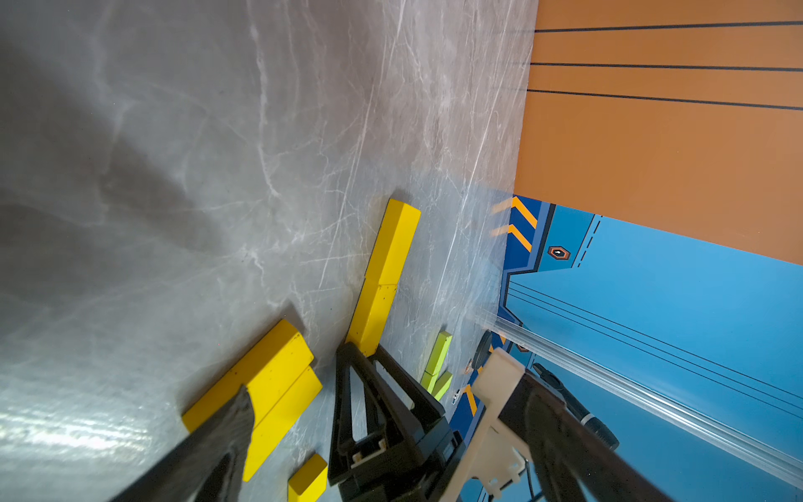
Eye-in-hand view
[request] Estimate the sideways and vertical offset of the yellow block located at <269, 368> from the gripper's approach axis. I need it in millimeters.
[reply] 63 millimeters left, 29 millimeters down
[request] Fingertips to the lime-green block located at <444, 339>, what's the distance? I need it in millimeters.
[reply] approx 356 millimeters
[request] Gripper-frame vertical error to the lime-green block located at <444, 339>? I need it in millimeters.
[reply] 225 millimeters down
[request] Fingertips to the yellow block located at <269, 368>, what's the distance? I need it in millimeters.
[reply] approx 80 millimeters
